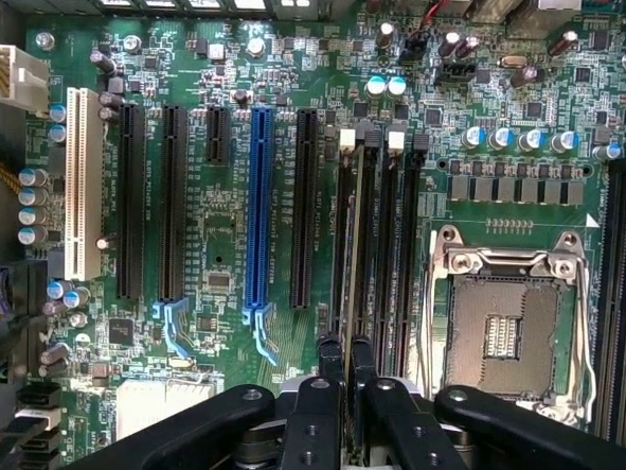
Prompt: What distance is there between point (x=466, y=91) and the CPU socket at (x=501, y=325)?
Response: 10.9 cm

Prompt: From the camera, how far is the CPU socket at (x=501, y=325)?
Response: 19.4 cm

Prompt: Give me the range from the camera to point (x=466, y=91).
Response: 19.0 cm

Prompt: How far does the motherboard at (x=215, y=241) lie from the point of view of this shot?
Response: 19.8 cm

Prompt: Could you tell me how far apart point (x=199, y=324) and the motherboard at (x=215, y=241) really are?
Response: 4.0 cm

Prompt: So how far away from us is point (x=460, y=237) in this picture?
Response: 19.4 cm

